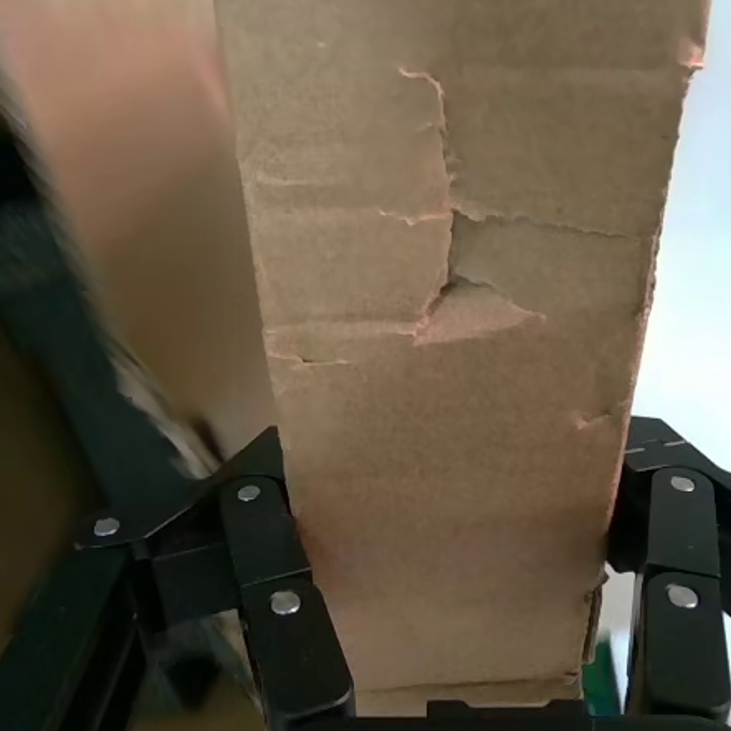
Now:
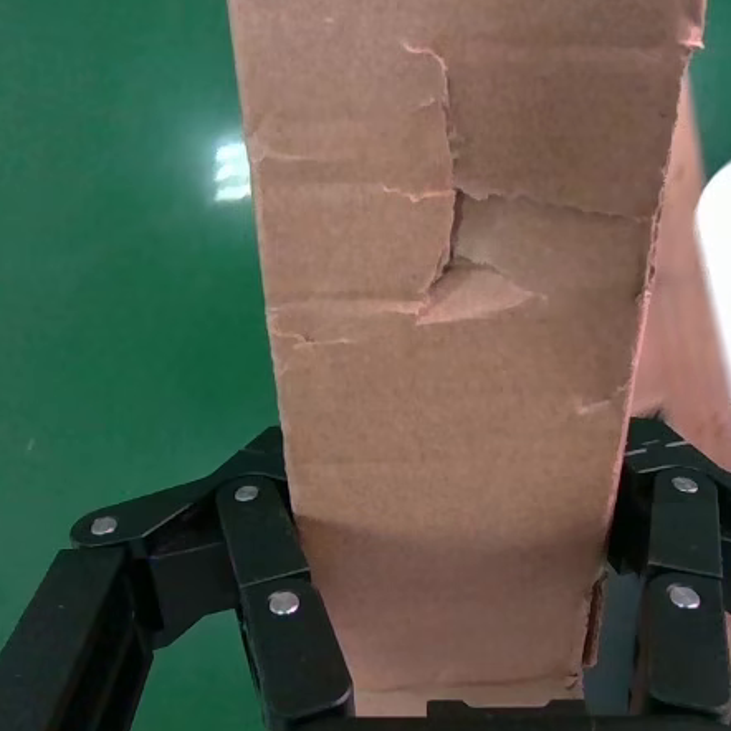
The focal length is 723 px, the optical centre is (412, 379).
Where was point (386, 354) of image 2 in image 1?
moved
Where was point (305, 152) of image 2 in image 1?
moved
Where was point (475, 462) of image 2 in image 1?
moved
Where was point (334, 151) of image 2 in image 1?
moved
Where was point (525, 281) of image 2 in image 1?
moved
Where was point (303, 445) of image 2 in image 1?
moved
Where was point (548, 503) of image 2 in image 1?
moved
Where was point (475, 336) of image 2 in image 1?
moved
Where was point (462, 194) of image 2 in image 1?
moved
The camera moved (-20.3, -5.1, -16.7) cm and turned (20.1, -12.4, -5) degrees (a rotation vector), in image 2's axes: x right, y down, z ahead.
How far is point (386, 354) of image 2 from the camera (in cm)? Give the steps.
Match in image 1: it moved, so can't triangulate
Depth by eye ≈ 10.9 cm
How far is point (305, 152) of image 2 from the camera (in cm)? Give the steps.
Match in image 1: it moved, so can't triangulate
Depth by eye ≈ 9.6 cm
